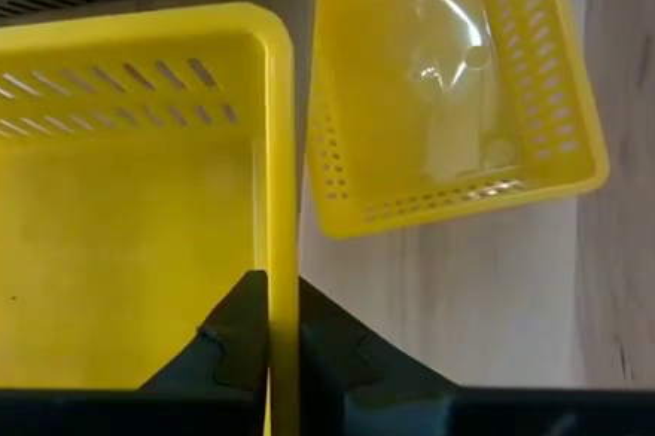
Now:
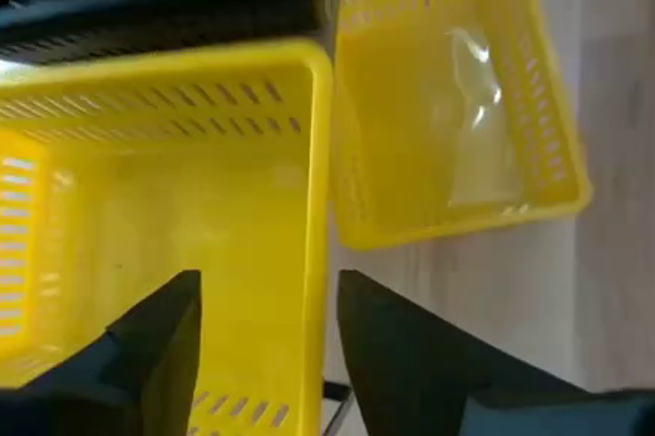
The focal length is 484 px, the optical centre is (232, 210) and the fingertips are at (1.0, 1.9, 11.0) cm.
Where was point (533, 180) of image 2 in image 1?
[535, 154]
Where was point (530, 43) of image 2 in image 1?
out of view
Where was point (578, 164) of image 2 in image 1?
[594, 135]
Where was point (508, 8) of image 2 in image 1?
out of view
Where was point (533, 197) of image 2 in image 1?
[537, 173]
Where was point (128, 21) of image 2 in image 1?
out of view
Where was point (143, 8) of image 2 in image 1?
out of view
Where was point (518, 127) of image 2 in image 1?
[517, 91]
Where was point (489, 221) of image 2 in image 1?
[486, 202]
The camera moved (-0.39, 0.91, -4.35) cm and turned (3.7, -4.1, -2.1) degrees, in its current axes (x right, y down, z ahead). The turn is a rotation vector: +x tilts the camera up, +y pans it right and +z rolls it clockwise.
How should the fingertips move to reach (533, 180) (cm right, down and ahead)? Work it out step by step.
Match in image 1: (535, 154)
Lens distortion: small
With the camera's turn undone = (535, 154) rotated by (-3.7, 4.1, 2.1) degrees = (585, 196)
Parallax in x = 585 - 533 = 52 px
Pixels from centre = 585 - 232 = 353 px
Depth = (focal length * move right - pixels from centre * move ahead) / parallax = (484 * (-0.39) - 353 * (-4.35)) / 52 = (-188.76 - (-1535.55)) / 52 = 1346.79 / 52 = 25.9 cm
Right of the camera ≈ 16.3 cm
Down from the camera ≈ -1.6 cm
From the fingertips = (right, down, depth) - fingertips = (16.3, -1.6, 25.9) - (1.0, 1.9, 11.0) = (15.3, -3.5, 14.9) cm
Is that point where the fingertips would close? no
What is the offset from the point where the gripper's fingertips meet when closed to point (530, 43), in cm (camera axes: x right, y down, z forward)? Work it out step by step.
Match in image 1: out of view, so can't triangulate
Depth ≈ 24.5 cm
Right of the camera ≈ 15.3 cm
Down from the camera ≈ -8.5 cm
From the fingertips = (right, down, depth) - fingertips = (15.3, -8.5, 24.5) - (1.0, 1.9, 11.0) = (14.3, -10.4, 13.5) cm
Is that point where the fingertips would close? no
